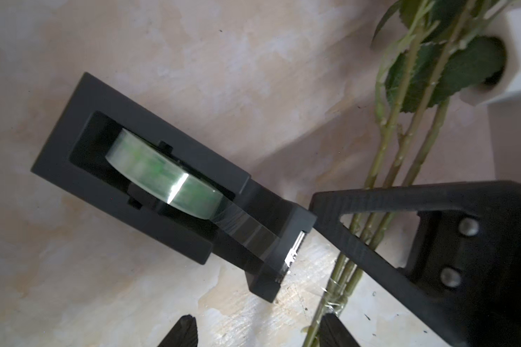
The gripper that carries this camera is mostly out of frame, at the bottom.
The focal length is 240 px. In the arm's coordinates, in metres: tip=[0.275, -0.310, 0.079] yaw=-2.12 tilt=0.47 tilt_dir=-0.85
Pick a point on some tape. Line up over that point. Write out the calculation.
Tape: at (163, 183)
Where the gripper would land: (240, 274)
Offset right in the picture ≈ -0.034 m
Offset up in the picture ≈ 0.055 m
Picture right, in the arm's axes = (cos(yaw), sin(yaw)) = (cos(-2.12), sin(-2.12)) = (-0.522, -0.853)
Picture up, in the arm's axes = (-sin(yaw), cos(yaw)) = (0.853, -0.522)
Move = offset right × picture right + offset up × picture up = -0.034 × (-0.522, -0.853) + 0.055 × (0.853, -0.522) = (0.065, 0.000) m
Goal = tip + move = (0.275, -0.310) + (0.065, 0.000) = (0.340, -0.310) m
Distance to move = √(0.065² + 0.000²) = 0.065 m
Lined up to begin with (within 0.02 m)? 0.065 ≥ 0.02, so no
